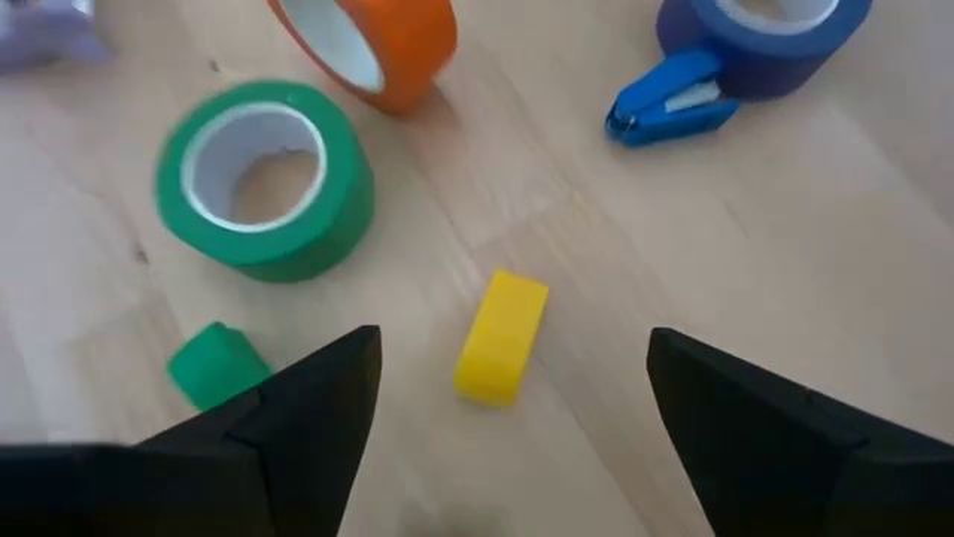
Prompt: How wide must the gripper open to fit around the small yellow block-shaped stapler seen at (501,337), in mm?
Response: 18mm

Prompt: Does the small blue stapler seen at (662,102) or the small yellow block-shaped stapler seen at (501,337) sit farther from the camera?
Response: the small blue stapler

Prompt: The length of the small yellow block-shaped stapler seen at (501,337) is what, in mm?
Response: 39mm

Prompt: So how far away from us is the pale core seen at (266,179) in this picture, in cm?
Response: 16.8cm

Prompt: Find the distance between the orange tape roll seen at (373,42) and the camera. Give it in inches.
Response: 5.3in

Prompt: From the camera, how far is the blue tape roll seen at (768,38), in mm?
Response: 153mm

